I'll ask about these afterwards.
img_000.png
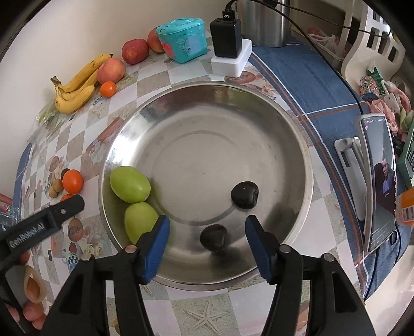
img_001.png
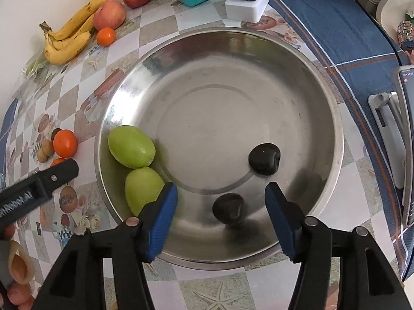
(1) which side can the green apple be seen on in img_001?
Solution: left
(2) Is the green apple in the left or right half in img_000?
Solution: left
